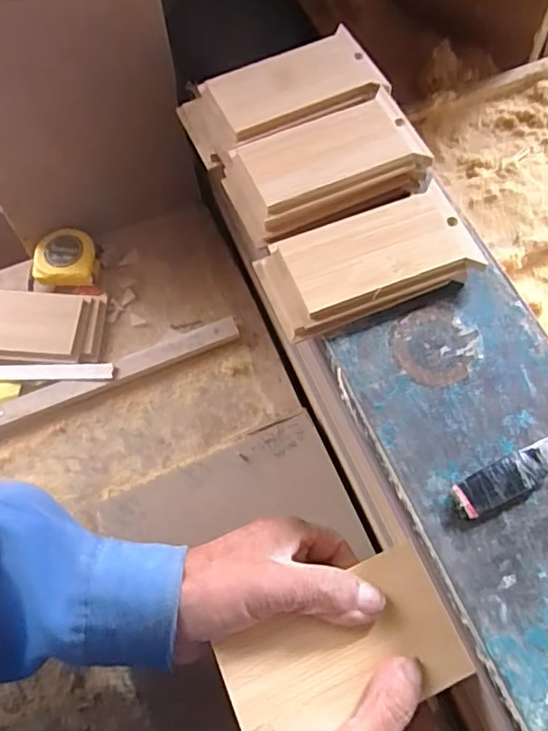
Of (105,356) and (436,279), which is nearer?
(436,279)

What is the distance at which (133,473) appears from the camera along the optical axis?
48.6 cm

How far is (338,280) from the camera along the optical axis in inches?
14.09

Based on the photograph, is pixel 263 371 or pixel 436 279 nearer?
pixel 436 279

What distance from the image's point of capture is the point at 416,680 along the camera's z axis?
1.002 ft

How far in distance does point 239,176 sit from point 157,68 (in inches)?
5.16

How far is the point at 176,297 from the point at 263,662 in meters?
0.341

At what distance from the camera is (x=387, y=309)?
368 millimetres

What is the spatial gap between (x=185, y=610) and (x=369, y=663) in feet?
0.343

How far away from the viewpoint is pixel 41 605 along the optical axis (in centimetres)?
31.4

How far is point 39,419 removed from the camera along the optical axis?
510 mm

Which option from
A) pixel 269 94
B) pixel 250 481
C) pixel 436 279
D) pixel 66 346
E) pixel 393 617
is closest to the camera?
pixel 393 617

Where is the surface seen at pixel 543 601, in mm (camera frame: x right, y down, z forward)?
(139, 122, 295)

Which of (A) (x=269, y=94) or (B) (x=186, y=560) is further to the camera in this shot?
(A) (x=269, y=94)

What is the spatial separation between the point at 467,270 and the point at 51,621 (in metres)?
0.315

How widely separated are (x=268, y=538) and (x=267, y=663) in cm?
6.7

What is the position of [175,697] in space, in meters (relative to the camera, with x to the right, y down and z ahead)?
(-0.069, 0.235, 0.418)

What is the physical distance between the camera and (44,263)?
0.551m

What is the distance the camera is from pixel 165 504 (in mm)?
460

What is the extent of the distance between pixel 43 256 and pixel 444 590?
44.8 cm

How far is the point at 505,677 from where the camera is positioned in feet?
0.926

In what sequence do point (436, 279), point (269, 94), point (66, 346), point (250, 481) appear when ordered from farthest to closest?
1. point (66, 346)
2. point (250, 481)
3. point (269, 94)
4. point (436, 279)

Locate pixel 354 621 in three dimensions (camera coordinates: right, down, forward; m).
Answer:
(0.044, 0.140, 0.317)
